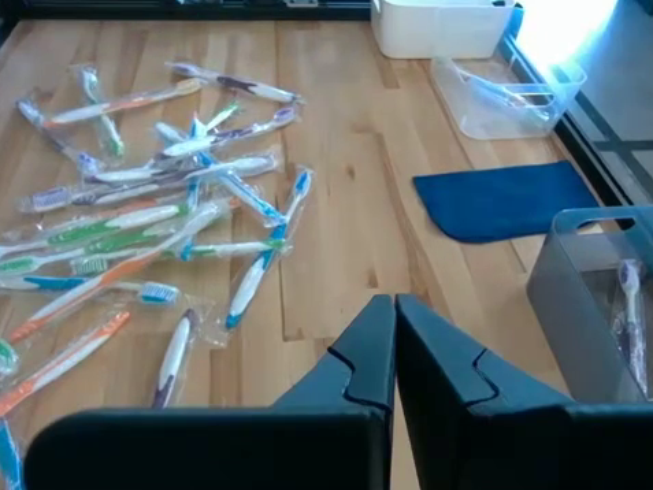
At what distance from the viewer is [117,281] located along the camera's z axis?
38.6 cm

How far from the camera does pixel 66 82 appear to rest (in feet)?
1.91

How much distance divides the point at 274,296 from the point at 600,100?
235.0cm

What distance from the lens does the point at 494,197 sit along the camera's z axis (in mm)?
469

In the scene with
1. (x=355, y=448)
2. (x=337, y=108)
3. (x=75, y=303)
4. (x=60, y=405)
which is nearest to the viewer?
(x=355, y=448)

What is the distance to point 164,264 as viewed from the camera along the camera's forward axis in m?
0.41

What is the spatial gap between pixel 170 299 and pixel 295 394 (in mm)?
339

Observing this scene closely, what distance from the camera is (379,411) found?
5.7 centimetres

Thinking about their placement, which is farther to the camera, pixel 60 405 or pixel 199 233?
pixel 199 233

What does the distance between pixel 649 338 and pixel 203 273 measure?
15.44 inches

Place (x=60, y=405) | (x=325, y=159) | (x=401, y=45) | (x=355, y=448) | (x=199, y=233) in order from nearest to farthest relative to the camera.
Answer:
(x=355, y=448) < (x=60, y=405) < (x=199, y=233) < (x=325, y=159) < (x=401, y=45)

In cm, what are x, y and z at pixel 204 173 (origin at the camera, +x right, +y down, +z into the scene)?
(-11.9, -7.1, 44.6)

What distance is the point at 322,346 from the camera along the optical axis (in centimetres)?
36.2

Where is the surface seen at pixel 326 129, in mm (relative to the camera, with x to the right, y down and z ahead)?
(1, -141, 541)

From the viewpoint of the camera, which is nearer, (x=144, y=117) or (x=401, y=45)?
(x=144, y=117)

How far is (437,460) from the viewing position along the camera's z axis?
0.07 metres

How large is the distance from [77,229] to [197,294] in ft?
0.41

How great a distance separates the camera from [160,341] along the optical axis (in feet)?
1.19

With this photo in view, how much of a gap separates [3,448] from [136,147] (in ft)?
1.02

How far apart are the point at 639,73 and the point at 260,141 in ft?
8.70

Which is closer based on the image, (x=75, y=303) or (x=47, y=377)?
(x=47, y=377)

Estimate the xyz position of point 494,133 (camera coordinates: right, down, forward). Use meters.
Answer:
(0.207, -0.138, 0.532)

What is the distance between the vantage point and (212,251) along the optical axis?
39.9 cm
